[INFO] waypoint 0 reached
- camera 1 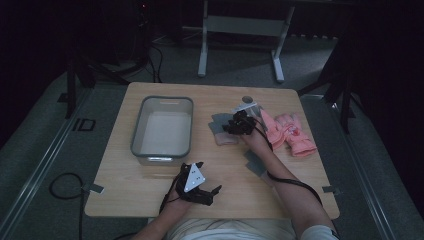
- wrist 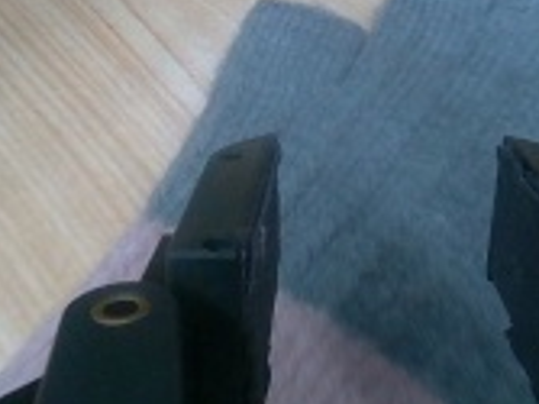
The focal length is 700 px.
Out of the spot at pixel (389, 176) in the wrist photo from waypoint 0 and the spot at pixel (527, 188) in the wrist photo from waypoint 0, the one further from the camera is the spot at pixel (389, 176) in the wrist photo from waypoint 0.
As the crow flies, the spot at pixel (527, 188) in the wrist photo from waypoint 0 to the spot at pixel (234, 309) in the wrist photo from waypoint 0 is 4.0 centimeters.
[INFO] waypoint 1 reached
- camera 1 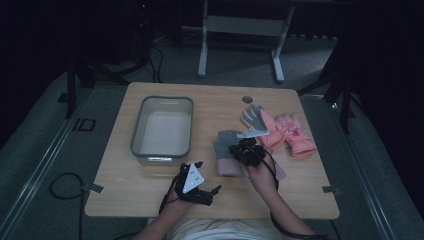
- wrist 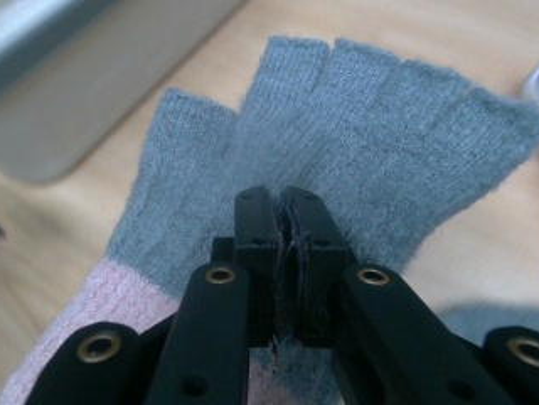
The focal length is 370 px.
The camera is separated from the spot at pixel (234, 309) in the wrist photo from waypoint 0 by 7.2 centimeters.
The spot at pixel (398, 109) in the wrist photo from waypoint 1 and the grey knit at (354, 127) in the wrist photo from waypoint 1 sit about 2.0 centimeters from each other.
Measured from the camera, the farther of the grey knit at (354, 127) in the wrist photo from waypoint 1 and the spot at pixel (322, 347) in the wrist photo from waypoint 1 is the grey knit at (354, 127) in the wrist photo from waypoint 1.
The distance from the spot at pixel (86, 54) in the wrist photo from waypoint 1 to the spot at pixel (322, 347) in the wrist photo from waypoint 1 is 18.2 centimeters.
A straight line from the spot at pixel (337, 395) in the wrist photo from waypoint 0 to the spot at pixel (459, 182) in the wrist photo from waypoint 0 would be 5.0 centimeters long.
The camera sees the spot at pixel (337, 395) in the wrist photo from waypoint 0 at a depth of 10.1 centimeters.
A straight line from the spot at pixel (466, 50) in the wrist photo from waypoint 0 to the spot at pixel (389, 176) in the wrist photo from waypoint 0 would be 4.2 centimeters long.
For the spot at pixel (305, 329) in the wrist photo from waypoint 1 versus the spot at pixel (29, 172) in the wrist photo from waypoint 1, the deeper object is the spot at pixel (29, 172) in the wrist photo from waypoint 1.
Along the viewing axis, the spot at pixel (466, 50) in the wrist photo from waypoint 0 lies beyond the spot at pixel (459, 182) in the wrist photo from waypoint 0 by 2.3 centimeters.
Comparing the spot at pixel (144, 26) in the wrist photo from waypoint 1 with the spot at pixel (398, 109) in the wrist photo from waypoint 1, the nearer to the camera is the spot at pixel (398, 109) in the wrist photo from waypoint 1.
